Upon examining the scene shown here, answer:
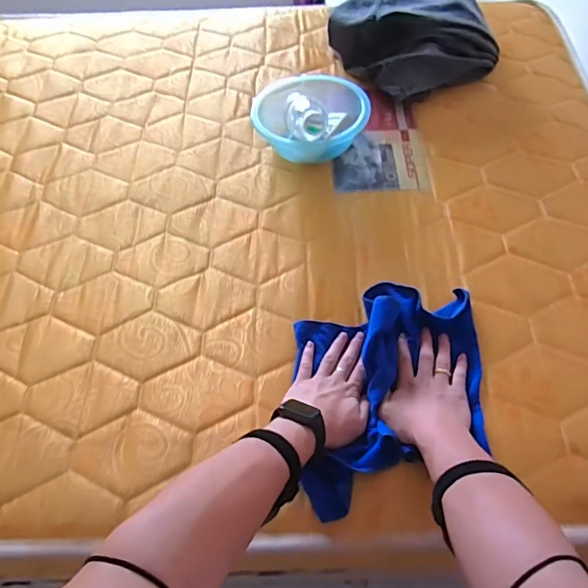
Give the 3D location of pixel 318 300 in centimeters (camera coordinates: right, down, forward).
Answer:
(3.7, 1.2, 71.5)

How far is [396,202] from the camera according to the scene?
2.712ft

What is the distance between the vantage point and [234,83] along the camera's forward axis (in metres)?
1.041

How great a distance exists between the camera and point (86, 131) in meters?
0.953

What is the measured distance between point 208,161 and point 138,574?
737mm

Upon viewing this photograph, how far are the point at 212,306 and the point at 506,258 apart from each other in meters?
0.443

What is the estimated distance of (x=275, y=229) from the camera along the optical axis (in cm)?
79.7

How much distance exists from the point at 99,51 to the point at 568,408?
1140mm

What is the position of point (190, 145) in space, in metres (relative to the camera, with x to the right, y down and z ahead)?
(-0.189, -0.266, 0.923)

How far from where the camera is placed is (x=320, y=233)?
78.9 cm

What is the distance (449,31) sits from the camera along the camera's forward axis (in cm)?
95.3

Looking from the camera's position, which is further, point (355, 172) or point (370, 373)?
point (355, 172)

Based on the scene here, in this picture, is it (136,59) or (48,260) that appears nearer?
(48,260)

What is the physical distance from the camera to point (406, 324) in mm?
668

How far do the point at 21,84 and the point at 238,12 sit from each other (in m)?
0.502

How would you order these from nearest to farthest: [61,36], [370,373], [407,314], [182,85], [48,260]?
[370,373] → [407,314] → [48,260] → [182,85] → [61,36]

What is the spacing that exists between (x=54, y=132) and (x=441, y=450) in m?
0.896

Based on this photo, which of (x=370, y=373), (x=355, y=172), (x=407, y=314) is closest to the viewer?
(x=370, y=373)

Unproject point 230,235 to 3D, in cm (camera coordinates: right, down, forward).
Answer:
(-10.2, -9.0, 79.3)

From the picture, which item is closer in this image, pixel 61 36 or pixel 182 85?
pixel 182 85

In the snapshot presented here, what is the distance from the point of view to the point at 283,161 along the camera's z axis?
35.14 inches

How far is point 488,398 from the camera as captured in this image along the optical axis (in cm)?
60.6

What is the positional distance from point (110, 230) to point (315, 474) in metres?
0.521
